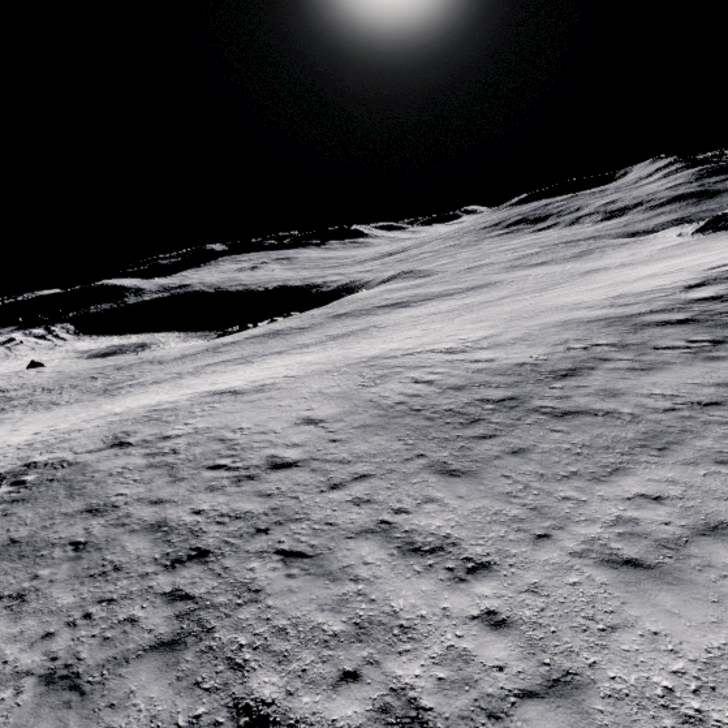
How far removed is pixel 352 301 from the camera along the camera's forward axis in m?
70.5

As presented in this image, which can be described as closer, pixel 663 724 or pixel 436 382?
pixel 663 724

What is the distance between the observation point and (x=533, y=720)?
15.8ft

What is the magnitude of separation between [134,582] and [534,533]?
26.3ft

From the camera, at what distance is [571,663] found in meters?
5.35

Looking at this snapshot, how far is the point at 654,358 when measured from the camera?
1439 cm

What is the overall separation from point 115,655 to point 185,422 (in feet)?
38.6

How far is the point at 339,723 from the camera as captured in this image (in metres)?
5.20

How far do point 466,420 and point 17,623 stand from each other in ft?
37.6

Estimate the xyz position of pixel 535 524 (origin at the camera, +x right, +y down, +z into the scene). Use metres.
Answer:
(3.29, 3.08, 7.96)

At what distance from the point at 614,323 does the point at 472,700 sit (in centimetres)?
1824

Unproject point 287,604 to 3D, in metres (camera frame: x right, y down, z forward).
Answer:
(-1.35, 4.22, 7.17)

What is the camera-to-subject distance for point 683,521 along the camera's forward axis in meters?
7.29

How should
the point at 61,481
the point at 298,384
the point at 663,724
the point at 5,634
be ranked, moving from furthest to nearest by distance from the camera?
the point at 298,384
the point at 61,481
the point at 5,634
the point at 663,724

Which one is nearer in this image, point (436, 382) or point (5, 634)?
point (5, 634)

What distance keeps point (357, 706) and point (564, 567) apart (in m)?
3.88

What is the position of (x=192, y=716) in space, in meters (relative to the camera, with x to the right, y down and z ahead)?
(-2.38, 4.88, 5.62)

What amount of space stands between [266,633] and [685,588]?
641 centimetres

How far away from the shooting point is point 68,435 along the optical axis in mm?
19967

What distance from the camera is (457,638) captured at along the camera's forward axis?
6.00 m

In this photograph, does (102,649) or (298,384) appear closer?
(102,649)

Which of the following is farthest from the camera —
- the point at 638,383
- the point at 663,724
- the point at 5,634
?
the point at 638,383

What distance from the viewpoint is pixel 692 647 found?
5249mm
